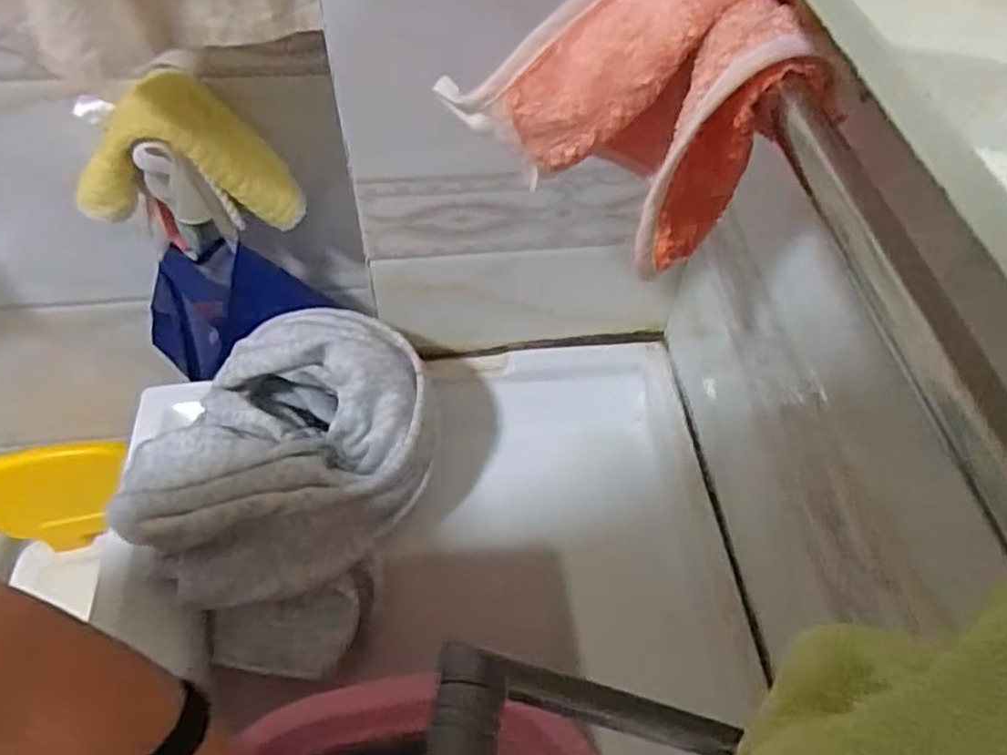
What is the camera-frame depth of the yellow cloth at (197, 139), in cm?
69.9
